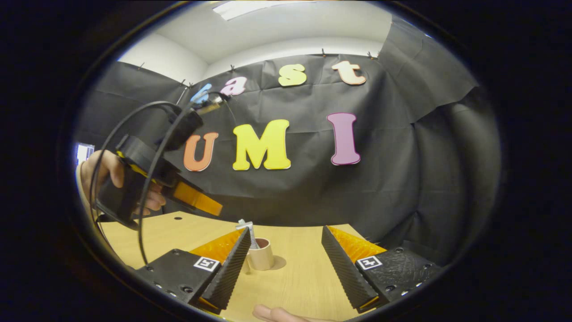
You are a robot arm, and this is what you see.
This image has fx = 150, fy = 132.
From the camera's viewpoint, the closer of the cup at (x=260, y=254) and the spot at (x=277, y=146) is the cup at (x=260, y=254).
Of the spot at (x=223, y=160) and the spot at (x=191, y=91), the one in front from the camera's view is the spot at (x=223, y=160).
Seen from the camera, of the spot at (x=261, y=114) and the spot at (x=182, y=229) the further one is the spot at (x=261, y=114).
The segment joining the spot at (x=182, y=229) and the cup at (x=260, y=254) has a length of 0.529 m.
